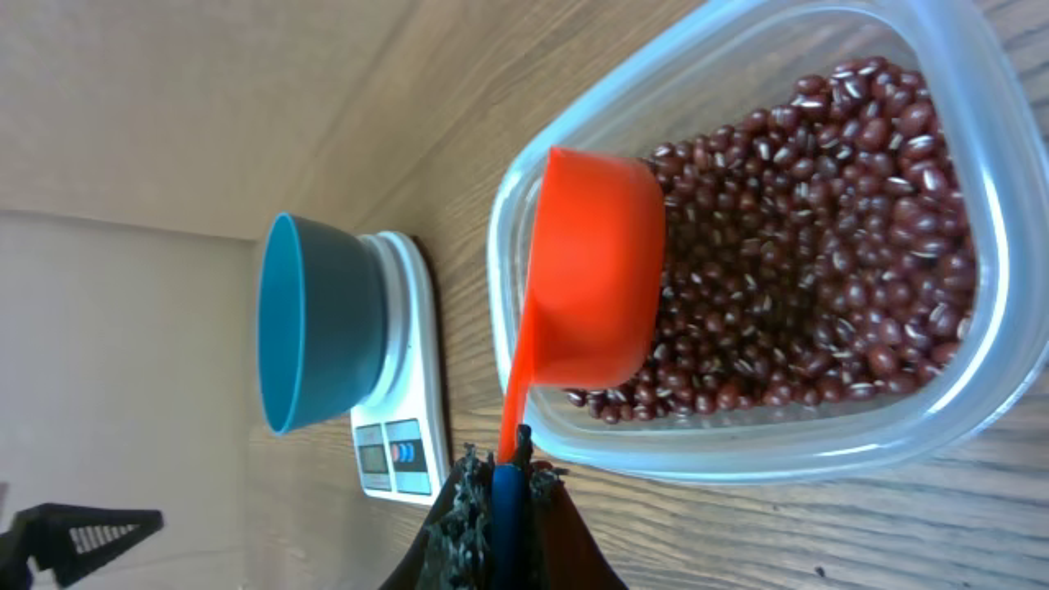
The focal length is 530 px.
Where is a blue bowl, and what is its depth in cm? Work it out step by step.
Location: (322, 308)
Endpoints: (321, 225), (321, 420)
Apparent size = 420 - 225 = 195 px
True size ≈ 13.8 cm
Depth = focal length · true size / apparent size = 530 · 13.8 / 195 = 37.5 cm
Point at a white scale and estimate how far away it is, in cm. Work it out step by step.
Location: (399, 418)
Endpoints: (380, 233), (405, 501)
Apparent size = √((405 - 380)² + (501 - 233)²) = 269 px
True size ≈ 21.0 cm
Depth = focal length · true size / apparent size = 530 · 21.0 / 269 = 41.4 cm
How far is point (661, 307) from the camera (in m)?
0.19
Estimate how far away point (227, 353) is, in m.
1.09
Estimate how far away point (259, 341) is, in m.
0.47
